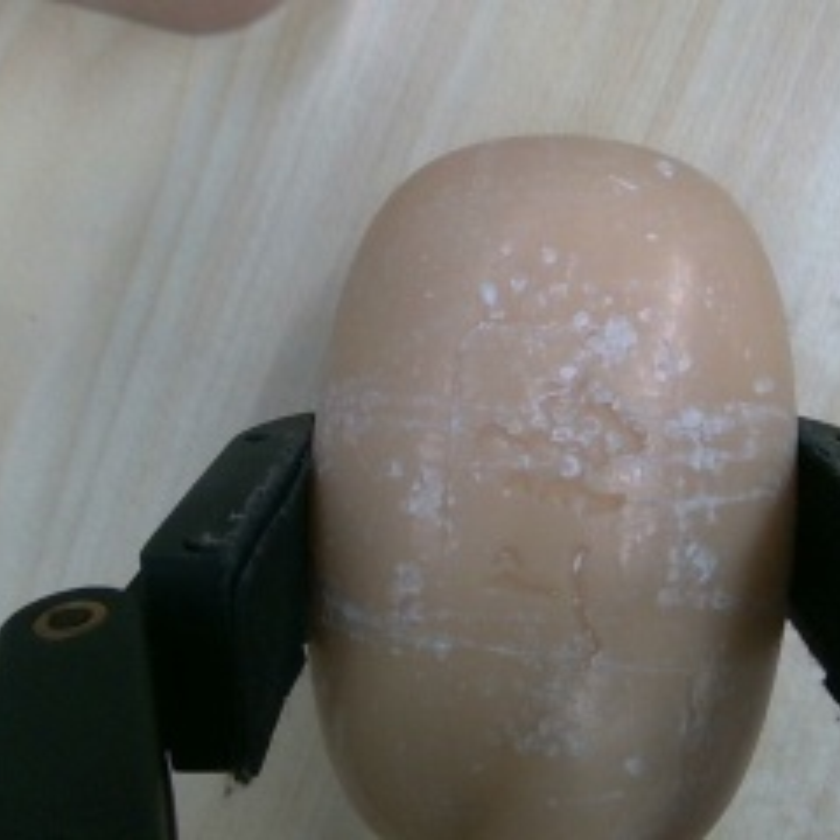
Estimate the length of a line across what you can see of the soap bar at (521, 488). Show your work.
True size: about 5.1 cm
Endpoints: (315, 485), (791, 493)
Apparent size = sqrt((791 - 315)^2 + (493 - 485)^2) = 476 px
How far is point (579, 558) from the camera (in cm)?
7.2
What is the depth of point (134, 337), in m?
0.131
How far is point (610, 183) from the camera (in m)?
0.079
